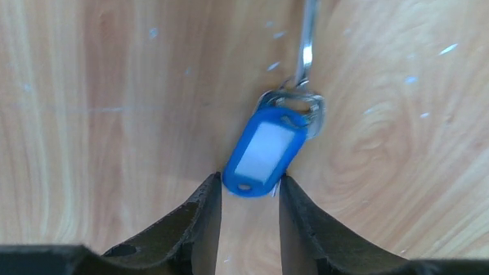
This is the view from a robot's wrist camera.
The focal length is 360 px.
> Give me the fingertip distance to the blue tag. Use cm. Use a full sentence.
The distance from the fingertips to the blue tag is 3 cm.
